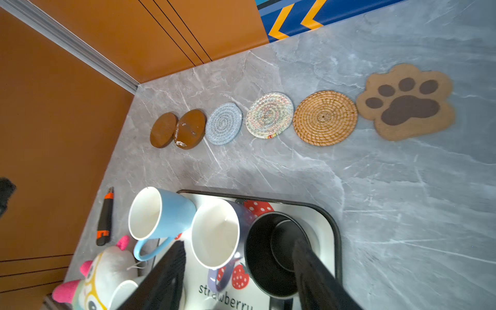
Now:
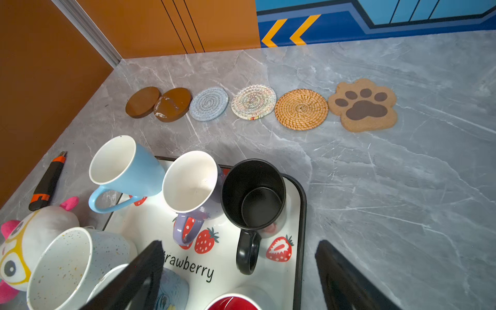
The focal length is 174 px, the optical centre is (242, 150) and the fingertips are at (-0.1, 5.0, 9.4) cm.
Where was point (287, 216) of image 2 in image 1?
[320, 250]
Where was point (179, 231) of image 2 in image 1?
[213, 280]
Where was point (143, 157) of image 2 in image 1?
[170, 201]
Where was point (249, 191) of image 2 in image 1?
[275, 227]
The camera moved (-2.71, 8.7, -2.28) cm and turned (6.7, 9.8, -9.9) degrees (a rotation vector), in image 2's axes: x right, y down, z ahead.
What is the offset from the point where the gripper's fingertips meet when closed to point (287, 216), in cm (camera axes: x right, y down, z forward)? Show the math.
Same point in image 1: (320, 250)
Lens distortion: small
Without the rotation = (320, 250) rotated by (-6.7, -9.8, 9.9) degrees = (271, 283)
Parallax in y = 283 - 216 = 67 px
Pixels from centre = 283 - 150 = 133 px
Depth = (focal length * move down - pixels from centre * move ahead) / parallax = (174 * 8.7 - 133 * (-2.28)) / 67 = (1513.8 - (-303.24)) / 67 = 1817.04 / 67 = 27.1 cm
Right of the camera ~ 7.0 cm
Down from the camera ~ 9.6 cm
From the fingertips = (right, down, depth) - fingertips = (7.0, 9.6, 27.1) - (-0.1, 5.0, 9.4) = (7.1, 4.6, 17.7) cm
Would closing now pinch that exact spot? no
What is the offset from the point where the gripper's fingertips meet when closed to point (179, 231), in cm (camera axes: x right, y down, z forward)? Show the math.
Same point in image 1: (213, 280)
Lens distortion: small
Without the rotation = (213, 280) rotated by (-6.7, -9.8, 9.9) degrees = (148, 313)
Parallax in y = 313 - 231 = 82 px
Pixels from centre = 313 - 150 = 163 px
Depth = (focal length * move down - pixels from centre * move ahead) / parallax = (174 * 8.7 - 163 * (-2.28)) / 82 = (1513.8 - (-371.64)) / 82 = 1885.44 / 82 = 23.0 cm
Right of the camera ~ -8.3 cm
Down from the camera ~ 10.0 cm
From the fingertips = (right, down, depth) - fingertips = (-8.3, 10.0, 23.0) - (-0.1, 5.0, 9.4) = (-8.2, 5.0, 13.6) cm
Would closing now pinch that exact spot? no
